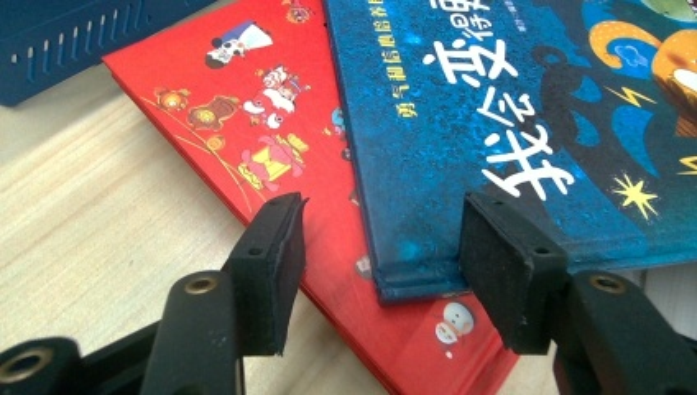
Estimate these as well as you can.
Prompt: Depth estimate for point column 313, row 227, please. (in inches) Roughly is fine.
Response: 5 inches

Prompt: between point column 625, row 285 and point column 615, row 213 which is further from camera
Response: point column 615, row 213

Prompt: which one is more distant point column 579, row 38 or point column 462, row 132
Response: point column 579, row 38

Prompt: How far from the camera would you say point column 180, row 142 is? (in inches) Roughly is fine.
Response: 5 inches

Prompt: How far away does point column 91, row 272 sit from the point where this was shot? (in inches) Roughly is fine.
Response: 5 inches

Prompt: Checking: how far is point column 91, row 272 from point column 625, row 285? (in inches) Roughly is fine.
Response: 6 inches

